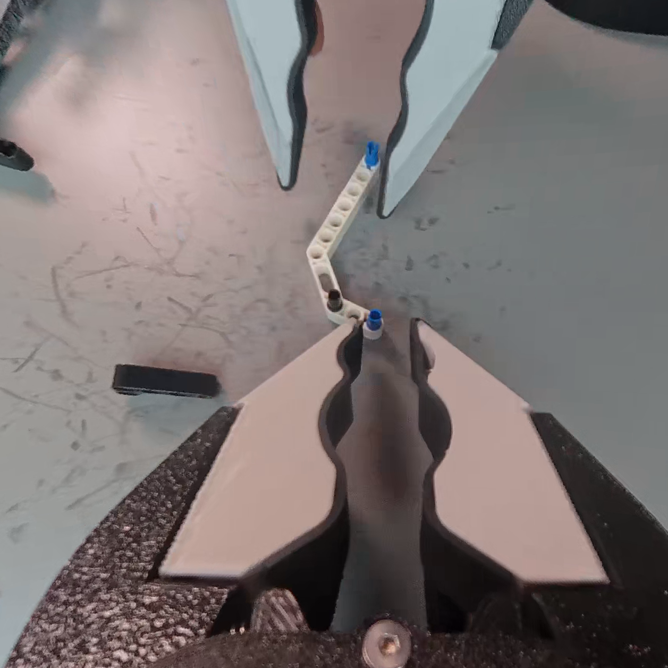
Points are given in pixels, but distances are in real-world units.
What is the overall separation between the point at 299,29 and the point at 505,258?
0.106 m

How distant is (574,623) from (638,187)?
7.90 inches

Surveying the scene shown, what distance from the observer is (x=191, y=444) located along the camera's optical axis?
90 millimetres

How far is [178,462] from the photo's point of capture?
0.280 feet

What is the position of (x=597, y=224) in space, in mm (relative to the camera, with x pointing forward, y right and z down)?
(179, 116, -47)

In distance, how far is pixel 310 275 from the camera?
0.175 metres

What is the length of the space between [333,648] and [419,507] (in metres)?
0.102

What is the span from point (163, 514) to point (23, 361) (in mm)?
124

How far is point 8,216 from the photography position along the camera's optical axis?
0.188m

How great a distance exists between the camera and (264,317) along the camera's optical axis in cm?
17.0

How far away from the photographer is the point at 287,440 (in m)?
0.088

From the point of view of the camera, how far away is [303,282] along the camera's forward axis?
0.572 ft

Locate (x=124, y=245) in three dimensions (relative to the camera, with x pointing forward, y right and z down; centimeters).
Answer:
(18.2, -7.9, -3.3)

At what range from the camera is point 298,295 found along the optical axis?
17.3cm

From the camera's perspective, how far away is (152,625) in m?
0.058

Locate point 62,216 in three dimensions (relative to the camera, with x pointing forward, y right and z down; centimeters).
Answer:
(18.8, -10.4, -4.4)
